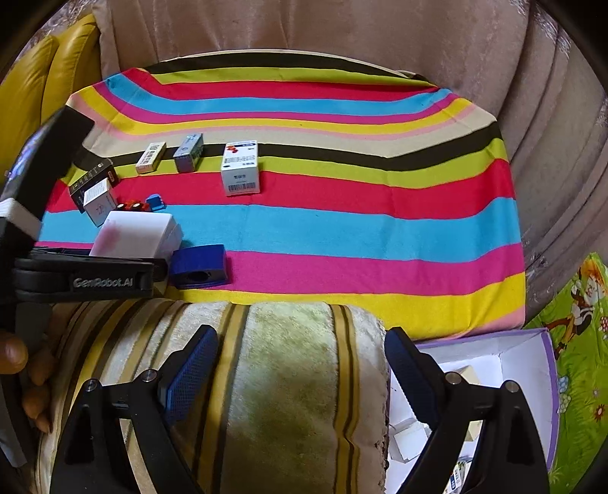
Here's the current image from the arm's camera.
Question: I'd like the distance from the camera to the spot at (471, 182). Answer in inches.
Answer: 10.4

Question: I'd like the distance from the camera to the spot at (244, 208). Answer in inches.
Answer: 9.9

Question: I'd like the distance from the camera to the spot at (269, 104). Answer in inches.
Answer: 17.5

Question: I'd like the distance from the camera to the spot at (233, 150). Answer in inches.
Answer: 9.8

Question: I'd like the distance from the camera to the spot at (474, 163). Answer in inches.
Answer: 10.4

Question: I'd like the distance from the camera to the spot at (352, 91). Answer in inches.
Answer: 18.0

